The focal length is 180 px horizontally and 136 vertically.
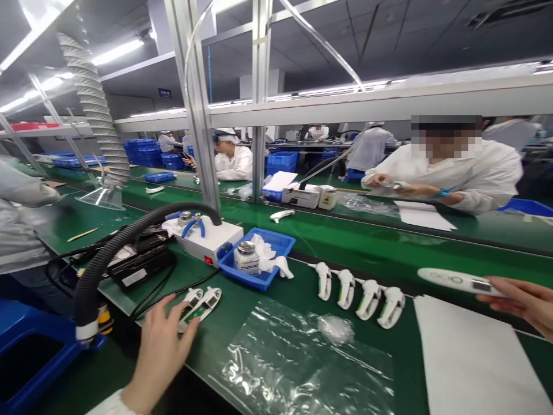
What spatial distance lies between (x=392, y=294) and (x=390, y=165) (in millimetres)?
889

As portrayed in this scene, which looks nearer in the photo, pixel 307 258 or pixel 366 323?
pixel 366 323

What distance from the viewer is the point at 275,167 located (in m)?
3.434

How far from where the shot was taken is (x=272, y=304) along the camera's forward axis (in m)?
0.409

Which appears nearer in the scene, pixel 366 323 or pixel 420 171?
pixel 366 323

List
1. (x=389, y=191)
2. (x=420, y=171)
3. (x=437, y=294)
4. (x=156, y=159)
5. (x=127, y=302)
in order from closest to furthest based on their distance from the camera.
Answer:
(x=127, y=302) < (x=437, y=294) < (x=420, y=171) < (x=389, y=191) < (x=156, y=159)

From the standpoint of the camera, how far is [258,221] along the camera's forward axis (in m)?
1.003

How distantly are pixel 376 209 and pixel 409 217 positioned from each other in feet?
0.365

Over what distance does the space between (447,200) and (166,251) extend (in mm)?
1091

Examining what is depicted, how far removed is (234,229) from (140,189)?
99.4cm

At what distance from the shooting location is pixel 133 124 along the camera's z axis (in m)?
0.514

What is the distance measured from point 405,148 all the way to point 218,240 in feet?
3.563

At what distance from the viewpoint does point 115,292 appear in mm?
368

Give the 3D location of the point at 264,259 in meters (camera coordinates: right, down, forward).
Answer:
(-0.038, 0.195, 0.521)

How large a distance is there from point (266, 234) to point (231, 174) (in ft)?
2.789

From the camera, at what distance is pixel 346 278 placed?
18.61 inches

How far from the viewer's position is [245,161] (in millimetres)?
1247

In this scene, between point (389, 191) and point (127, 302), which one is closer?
point (127, 302)

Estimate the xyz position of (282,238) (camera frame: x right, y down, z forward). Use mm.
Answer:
(13, 123, 564)

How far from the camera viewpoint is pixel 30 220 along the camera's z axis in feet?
2.008

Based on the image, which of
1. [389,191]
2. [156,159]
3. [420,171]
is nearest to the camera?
[420,171]

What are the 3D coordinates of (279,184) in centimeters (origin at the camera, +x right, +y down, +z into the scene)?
(1.1, -17.2, 106.3)

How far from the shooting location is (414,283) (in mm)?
486
